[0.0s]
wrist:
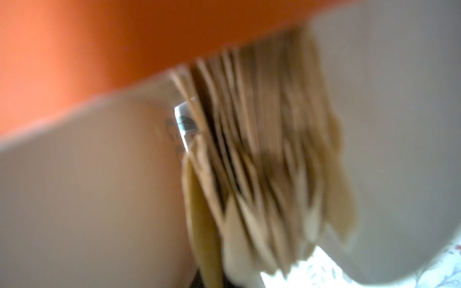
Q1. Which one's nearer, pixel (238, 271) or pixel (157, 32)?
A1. pixel (157, 32)

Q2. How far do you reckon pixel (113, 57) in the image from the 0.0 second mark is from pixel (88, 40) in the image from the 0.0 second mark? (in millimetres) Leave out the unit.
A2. 6

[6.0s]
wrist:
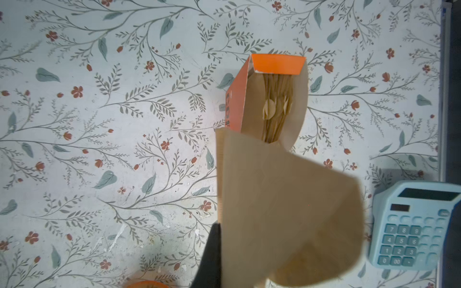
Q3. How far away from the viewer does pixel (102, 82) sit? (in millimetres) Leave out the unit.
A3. 237

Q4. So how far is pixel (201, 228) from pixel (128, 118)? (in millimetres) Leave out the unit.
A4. 189

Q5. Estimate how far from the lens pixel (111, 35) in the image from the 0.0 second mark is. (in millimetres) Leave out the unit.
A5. 36

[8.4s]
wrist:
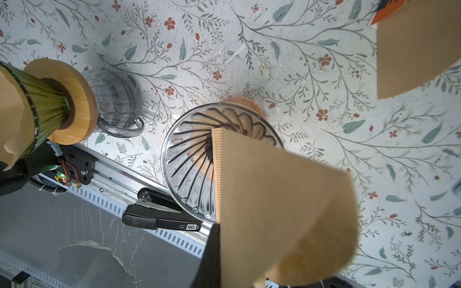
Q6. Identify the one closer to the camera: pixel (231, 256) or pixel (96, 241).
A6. pixel (231, 256)

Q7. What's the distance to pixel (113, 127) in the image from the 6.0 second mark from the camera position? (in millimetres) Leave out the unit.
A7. 238

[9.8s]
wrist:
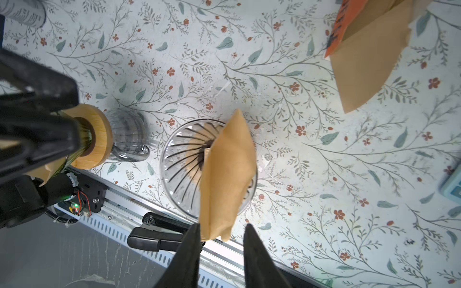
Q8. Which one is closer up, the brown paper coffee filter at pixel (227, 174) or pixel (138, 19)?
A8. brown paper coffee filter at pixel (227, 174)

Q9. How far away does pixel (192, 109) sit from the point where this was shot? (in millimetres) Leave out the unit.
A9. 334

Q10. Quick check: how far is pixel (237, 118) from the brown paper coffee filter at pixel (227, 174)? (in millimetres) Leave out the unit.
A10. 45

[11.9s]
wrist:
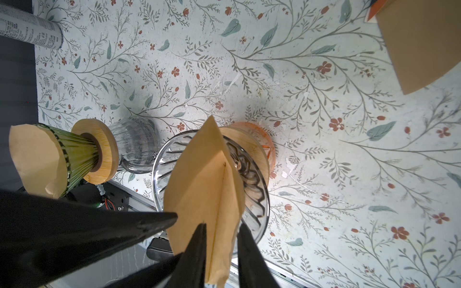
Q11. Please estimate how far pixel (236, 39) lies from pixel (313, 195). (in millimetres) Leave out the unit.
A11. 261

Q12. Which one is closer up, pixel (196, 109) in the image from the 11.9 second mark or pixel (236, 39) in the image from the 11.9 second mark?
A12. pixel (236, 39) in the image from the 11.9 second mark

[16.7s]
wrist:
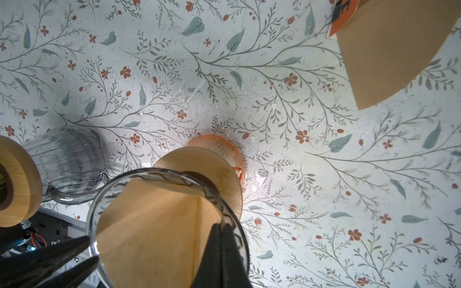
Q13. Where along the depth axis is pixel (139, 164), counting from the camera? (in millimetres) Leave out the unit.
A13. 272

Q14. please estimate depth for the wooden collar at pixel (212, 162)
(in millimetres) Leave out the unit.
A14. 149

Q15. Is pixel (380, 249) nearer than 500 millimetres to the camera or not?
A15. yes

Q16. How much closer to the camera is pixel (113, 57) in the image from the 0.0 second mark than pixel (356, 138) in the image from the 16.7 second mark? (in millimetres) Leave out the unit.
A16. 184

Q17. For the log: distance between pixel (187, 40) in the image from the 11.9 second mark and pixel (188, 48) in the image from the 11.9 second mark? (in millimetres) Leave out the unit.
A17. 12

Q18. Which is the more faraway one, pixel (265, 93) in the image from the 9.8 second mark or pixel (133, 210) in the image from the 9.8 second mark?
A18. pixel (133, 210) in the image from the 9.8 second mark

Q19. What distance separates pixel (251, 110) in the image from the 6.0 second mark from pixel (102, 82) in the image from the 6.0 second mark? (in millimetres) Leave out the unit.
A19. 226

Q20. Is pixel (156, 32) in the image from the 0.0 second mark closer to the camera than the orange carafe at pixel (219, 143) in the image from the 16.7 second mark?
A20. yes

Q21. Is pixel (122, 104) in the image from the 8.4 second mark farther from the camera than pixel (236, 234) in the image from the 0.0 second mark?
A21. yes

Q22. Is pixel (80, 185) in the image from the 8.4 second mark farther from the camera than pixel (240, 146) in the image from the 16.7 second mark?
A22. yes

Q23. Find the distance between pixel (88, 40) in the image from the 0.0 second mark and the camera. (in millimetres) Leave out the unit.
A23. 36

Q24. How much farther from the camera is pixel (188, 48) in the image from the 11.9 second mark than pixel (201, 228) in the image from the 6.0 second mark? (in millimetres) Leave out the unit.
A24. 39

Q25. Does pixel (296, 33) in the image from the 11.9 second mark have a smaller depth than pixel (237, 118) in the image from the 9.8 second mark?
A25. no

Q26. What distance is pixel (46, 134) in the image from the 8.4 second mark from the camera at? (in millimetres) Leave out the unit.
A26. 175

